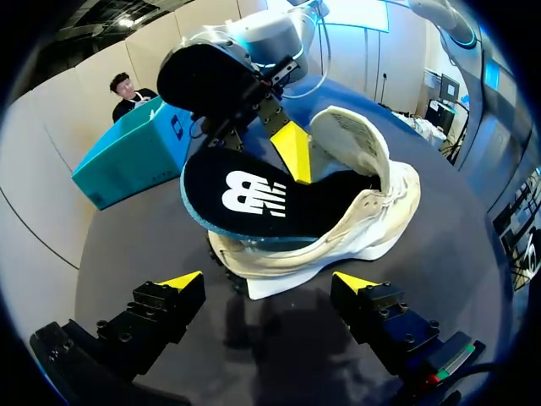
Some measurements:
How far from the camera would you say the point at (150,260) is? I need it in inches. Use a full sentence. The point at (150,260) is at a depth of 9.0 inches.
Checking: how far is the point at (136,154) from the shoe seen at (355,220)? I need it in inches. Reply in plain English. Straight-line distance, the point at (136,154) to the shoe seen at (355,220): 14.8 inches.
Say the depth of the shoe seen at (355,220). I need it in inches. Use a full sentence. Seen from the camera, the shoe seen at (355,220) lies at a depth of 4.7 inches.
Is the point at (136,154) nearer the camera than the point at (267,358) is? Yes or no? no
